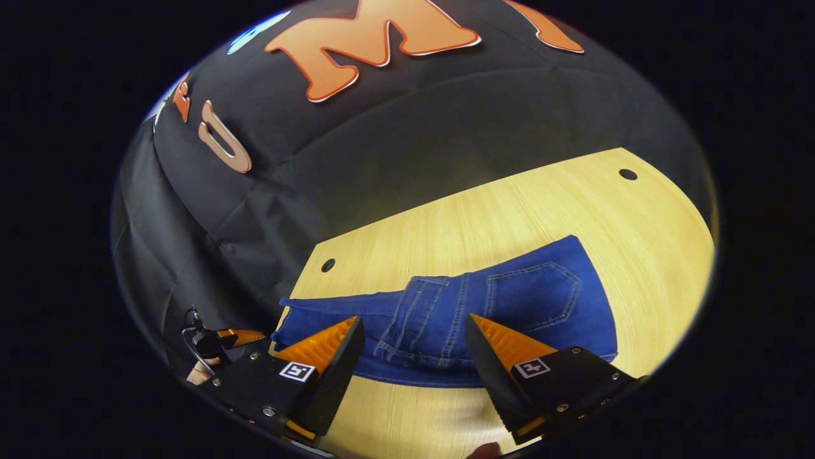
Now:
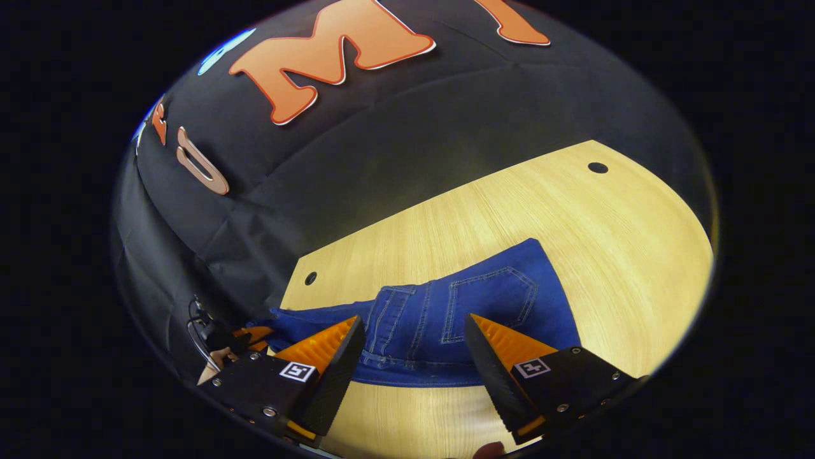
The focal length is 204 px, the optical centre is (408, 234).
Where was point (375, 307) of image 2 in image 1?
[405, 298]
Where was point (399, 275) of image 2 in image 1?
[428, 266]
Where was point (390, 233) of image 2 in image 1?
[419, 223]
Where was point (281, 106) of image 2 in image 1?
[319, 83]
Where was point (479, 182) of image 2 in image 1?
[514, 178]
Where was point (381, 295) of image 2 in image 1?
[411, 285]
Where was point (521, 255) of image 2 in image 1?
[562, 251]
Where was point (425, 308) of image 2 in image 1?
[461, 302]
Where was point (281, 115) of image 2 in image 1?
[318, 92]
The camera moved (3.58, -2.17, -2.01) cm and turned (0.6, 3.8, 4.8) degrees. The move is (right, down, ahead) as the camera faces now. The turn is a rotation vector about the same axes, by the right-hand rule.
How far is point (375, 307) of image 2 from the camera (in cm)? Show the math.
Match in image 1: (405, 298)
Lens distortion: too large to triangulate
Depth ≈ 30.1 cm
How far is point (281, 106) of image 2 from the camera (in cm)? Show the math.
Match in image 1: (319, 83)
Lens distortion: too large to triangulate
Depth ≈ 27.4 cm
